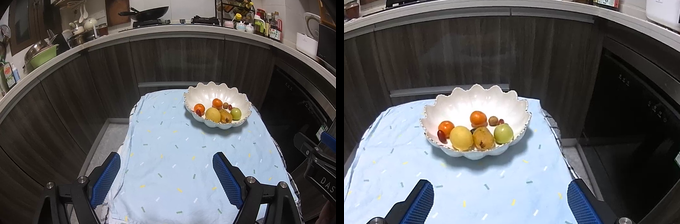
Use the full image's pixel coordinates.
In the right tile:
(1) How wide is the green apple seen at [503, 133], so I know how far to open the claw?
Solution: 47 mm
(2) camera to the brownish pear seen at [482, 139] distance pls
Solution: 463 mm
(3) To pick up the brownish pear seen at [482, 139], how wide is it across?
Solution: 50 mm
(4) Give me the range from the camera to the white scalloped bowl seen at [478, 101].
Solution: 614 mm
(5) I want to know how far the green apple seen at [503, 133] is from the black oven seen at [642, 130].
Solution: 457 mm
